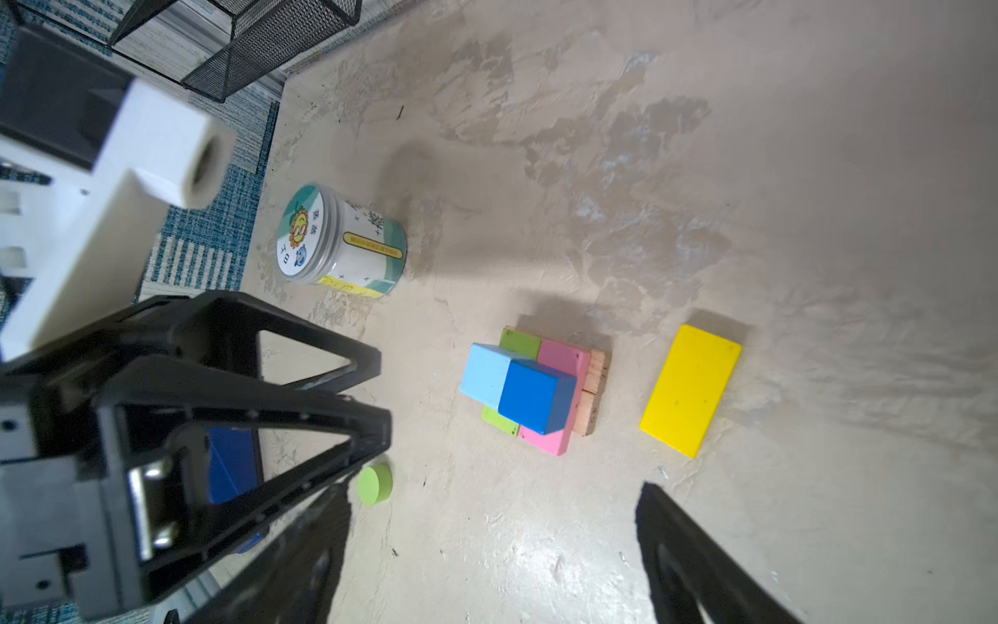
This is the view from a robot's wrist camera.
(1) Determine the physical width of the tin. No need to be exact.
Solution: 0.07 meters
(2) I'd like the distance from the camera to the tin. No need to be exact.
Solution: 0.29 meters
